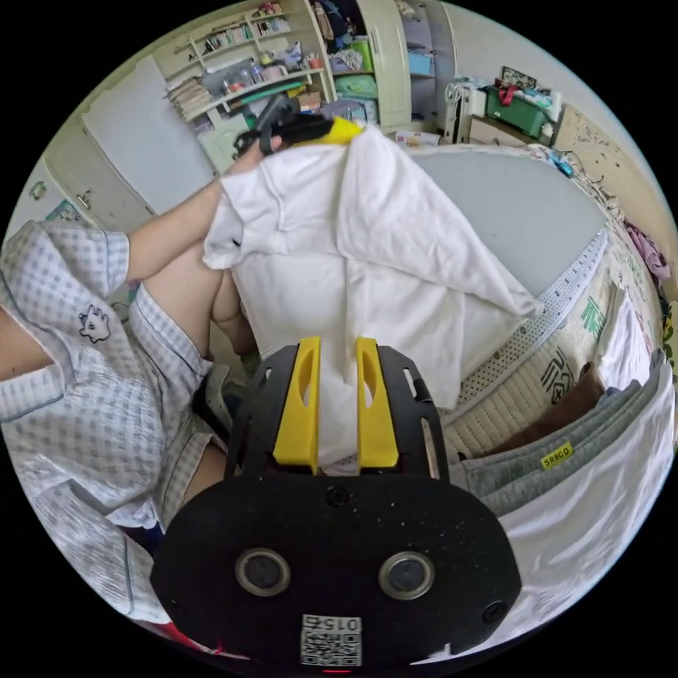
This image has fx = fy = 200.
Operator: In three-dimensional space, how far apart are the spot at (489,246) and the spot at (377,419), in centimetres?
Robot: 39.9cm
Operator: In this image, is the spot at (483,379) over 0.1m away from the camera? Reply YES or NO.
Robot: YES
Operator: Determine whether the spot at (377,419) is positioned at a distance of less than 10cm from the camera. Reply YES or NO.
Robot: YES
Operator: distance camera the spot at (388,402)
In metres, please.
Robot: 0.078m
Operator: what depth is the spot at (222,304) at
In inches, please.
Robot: 20.2in
